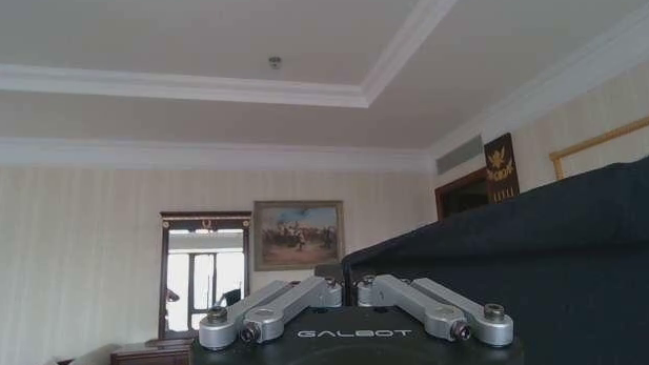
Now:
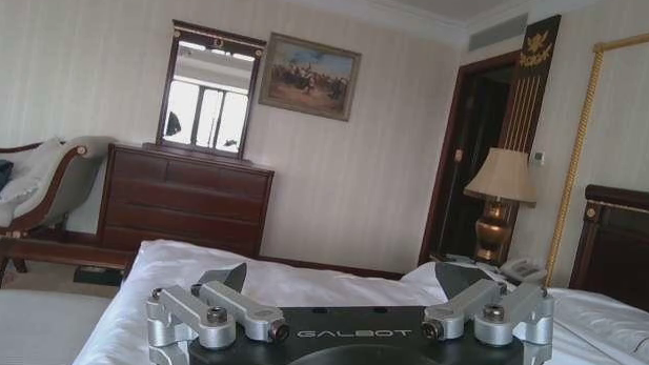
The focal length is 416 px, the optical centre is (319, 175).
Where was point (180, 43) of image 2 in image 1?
[170, 232]
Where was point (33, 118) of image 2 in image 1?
[28, 342]
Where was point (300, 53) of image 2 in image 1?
[285, 213]
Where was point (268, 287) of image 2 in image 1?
out of view
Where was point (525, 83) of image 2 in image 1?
[501, 195]
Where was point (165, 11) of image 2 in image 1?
[152, 204]
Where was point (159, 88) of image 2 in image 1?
[155, 279]
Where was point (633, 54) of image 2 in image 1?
[587, 158]
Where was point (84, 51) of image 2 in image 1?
[78, 260]
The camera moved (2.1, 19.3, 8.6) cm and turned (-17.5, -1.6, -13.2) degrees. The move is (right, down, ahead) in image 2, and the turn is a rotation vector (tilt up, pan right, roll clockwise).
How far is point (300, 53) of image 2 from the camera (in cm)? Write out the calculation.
Match in image 1: (285, 213)
Lens distortion: small
Without the rotation = (285, 213) rotated by (17.5, 1.6, 13.2) degrees = (303, 78)
Shift in y = 78 - 53 = 25 px
Pixels from centre = 78 - 175 = -97 px
Depth = (focal length * move down - pixels from centre * move ahead) / shift = (416 * 19.3 - (-97) * 8.6) / 25 = (8028.8 - (-834.2)) / 25 = 8863 / 25 = 354.5 cm
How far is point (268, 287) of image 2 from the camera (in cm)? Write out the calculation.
Match in image 1: out of view, so can't triangulate
Estimated depth: about 134.1 cm
